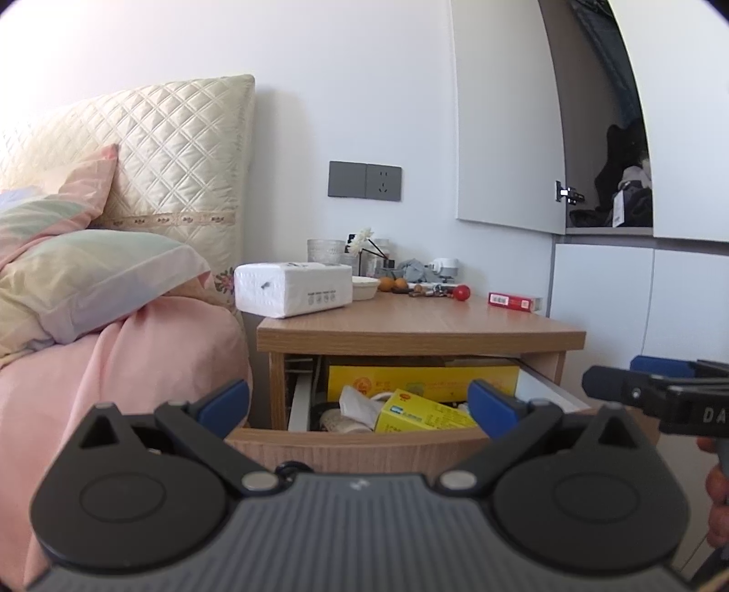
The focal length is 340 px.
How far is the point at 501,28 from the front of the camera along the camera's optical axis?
2.264 feet

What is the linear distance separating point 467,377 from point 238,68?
0.846 m

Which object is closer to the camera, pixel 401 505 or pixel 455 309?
pixel 401 505

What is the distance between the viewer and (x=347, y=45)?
678 millimetres

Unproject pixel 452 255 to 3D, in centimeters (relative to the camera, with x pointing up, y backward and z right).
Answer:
(11.7, -80.8, 22.4)

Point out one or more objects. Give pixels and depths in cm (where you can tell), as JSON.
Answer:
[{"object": "white tissue pack", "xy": [294, 287], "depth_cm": 36.4}, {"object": "crumpled white tissue", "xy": [360, 403], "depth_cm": 34.5}, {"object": "yellow box", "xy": [423, 411], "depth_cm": 31.6}, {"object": "large yellow carton", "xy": [423, 380], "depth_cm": 40.7}, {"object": "drawer", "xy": [356, 444], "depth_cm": 18.2}, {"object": "nightstand", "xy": [410, 319]}]

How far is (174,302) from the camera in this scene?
450 mm

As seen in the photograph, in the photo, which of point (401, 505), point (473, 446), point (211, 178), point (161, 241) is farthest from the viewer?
point (211, 178)

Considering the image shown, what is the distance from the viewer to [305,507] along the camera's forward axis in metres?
0.051

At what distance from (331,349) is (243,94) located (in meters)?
0.604

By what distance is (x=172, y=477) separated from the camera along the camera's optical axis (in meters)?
0.054

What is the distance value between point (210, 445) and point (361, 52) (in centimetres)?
91.3

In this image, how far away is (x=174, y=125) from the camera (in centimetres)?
54.0

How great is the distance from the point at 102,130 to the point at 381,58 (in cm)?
70.0

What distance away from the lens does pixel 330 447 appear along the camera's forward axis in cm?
17.8

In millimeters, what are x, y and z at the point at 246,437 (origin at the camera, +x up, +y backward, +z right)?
(-79, -179, -67)

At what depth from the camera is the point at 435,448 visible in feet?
0.609

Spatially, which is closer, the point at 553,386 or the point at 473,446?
the point at 473,446
